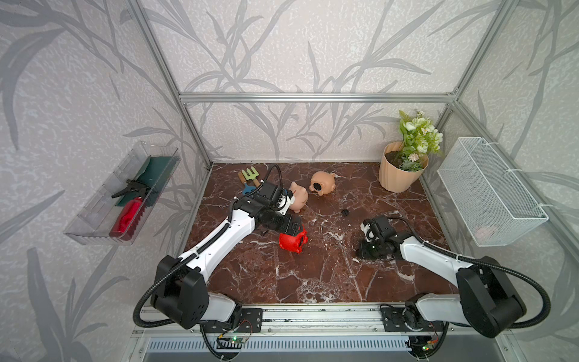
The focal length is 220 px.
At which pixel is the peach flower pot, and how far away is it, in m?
(391, 177), 0.995 m
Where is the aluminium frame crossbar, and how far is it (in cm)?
(429, 97), 95.2 cm
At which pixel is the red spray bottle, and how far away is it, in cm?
(126, 223), 58.0 cm
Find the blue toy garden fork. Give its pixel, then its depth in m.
(250, 190), 1.089 m
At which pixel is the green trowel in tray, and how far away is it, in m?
(152, 174), 0.757 m
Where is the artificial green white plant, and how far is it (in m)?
(421, 138), 0.888 m
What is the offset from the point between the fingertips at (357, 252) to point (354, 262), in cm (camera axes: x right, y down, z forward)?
-1.3, 3.9, -1.3
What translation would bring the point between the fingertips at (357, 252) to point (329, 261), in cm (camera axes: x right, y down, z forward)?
-11.3, 3.2, -1.2
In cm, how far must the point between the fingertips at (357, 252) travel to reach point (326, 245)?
12.7
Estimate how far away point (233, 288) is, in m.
0.82
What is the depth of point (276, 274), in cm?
85.2
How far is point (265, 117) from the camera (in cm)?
106.0
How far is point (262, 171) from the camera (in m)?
1.20
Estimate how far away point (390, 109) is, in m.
1.03
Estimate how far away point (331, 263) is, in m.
0.88
